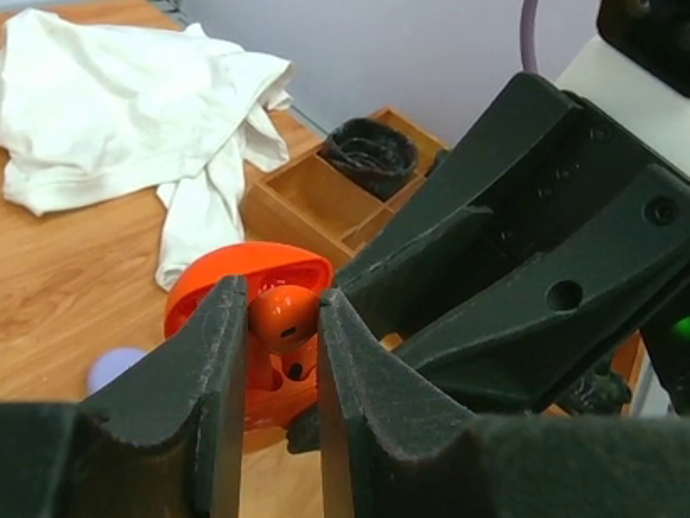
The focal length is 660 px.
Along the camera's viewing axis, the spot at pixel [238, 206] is 0.567m out.
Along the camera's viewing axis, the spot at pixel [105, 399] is 0.081m out.
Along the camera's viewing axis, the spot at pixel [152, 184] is 0.553m out.
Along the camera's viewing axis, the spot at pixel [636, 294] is 0.186m out.
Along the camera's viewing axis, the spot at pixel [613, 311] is 0.189m out.
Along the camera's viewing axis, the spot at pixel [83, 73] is 0.552m out.
